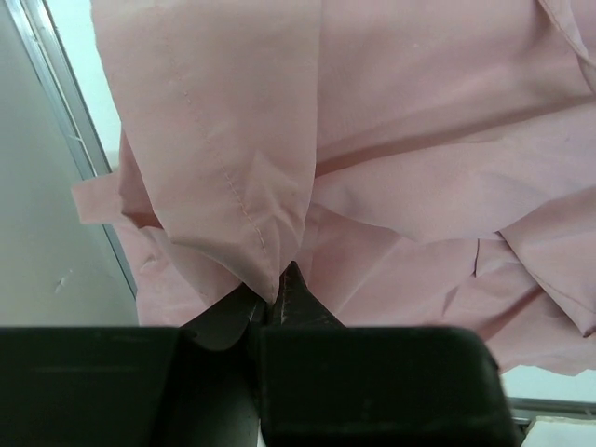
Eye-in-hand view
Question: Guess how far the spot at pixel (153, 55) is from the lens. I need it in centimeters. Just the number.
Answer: 14.8

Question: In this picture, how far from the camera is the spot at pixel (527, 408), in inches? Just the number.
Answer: 14.1

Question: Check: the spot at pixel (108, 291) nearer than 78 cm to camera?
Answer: yes

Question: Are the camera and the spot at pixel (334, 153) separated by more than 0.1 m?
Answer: yes

